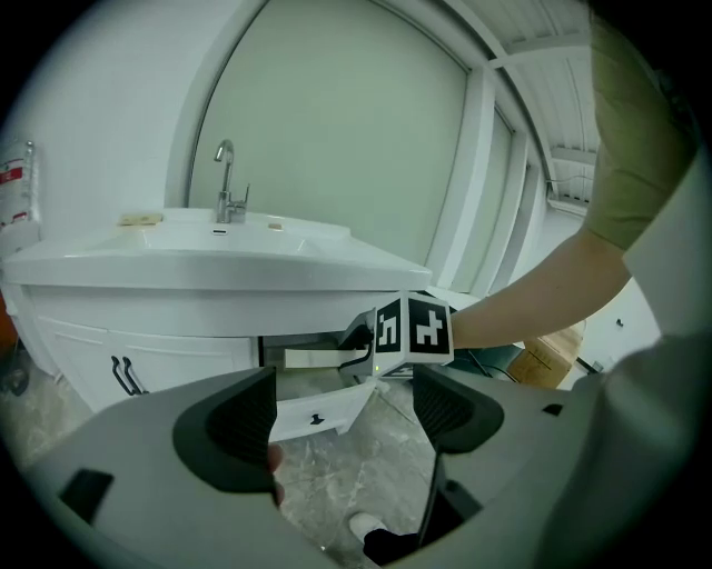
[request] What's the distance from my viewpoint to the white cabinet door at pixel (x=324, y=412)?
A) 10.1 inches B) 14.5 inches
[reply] B) 14.5 inches
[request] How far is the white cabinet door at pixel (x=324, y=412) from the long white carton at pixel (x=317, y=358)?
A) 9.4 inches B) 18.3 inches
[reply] A) 9.4 inches
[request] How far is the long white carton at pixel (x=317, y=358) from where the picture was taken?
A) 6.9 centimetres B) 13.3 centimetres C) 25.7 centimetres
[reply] C) 25.7 centimetres
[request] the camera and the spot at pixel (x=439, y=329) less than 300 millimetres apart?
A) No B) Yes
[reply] B) Yes
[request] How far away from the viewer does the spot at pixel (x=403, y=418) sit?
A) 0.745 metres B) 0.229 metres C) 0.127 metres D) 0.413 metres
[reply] A) 0.745 metres
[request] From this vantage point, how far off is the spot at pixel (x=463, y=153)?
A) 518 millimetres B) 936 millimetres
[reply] B) 936 millimetres
